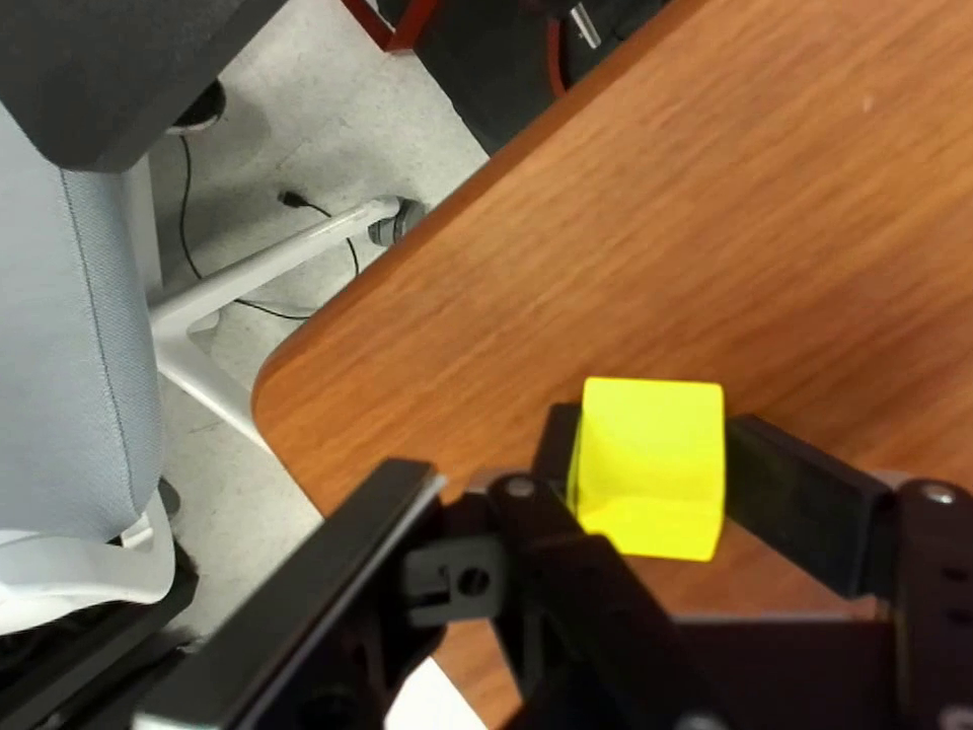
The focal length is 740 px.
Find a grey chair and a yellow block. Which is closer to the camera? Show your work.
Grey chair: at (8, 334), depth ~ 56.4 cm
Yellow block: at (650, 471), depth ~ 14.3 cm
Compare the depths: 14.3 < 56.4
Closer to the camera: yellow block
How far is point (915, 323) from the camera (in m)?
0.148
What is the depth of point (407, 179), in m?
0.930
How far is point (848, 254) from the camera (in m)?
0.148
